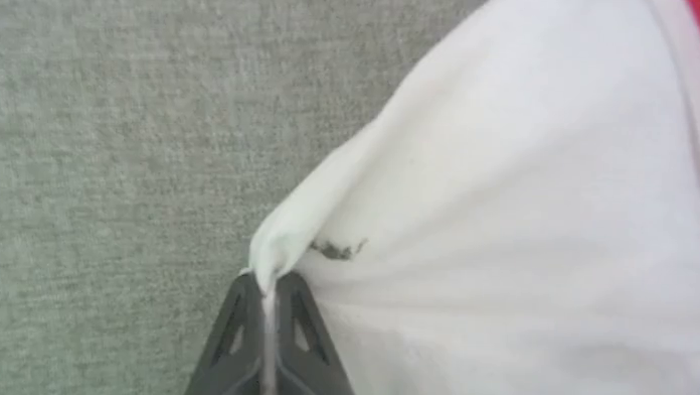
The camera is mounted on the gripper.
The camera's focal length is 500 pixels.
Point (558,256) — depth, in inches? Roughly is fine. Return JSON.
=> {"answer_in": 4}
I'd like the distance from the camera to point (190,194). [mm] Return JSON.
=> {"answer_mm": 86}
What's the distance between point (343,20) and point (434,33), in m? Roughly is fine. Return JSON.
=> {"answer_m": 0.02}
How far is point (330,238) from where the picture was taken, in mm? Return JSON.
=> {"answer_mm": 93}
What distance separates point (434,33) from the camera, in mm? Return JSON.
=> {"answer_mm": 99}
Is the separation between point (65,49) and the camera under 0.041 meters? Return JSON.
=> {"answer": false}
